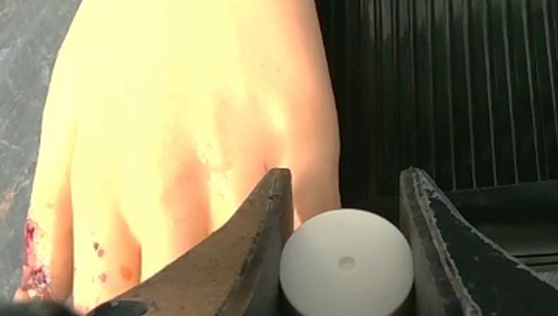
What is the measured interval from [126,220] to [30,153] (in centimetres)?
26.3

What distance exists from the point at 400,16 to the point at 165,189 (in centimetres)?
7.5

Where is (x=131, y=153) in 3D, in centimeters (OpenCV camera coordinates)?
(-3.4, -0.1, 16.5)

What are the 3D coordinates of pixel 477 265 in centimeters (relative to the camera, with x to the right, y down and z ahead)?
(2.7, 1.5, 9.1)

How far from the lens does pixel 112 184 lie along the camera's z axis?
0.551ft

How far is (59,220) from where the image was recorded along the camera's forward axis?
18.9cm

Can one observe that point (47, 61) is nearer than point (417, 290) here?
No

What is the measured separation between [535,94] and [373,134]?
0.140 ft

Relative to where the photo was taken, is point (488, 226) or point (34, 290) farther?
point (34, 290)

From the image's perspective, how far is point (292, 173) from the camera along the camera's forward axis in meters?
0.158

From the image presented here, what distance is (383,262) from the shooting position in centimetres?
10.6

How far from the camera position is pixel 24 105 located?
0.425 metres

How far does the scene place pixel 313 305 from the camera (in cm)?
10.3

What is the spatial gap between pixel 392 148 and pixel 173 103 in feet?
0.180

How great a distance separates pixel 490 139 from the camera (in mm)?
154

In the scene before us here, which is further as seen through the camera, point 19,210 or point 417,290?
point 19,210

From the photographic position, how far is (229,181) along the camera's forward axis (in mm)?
158
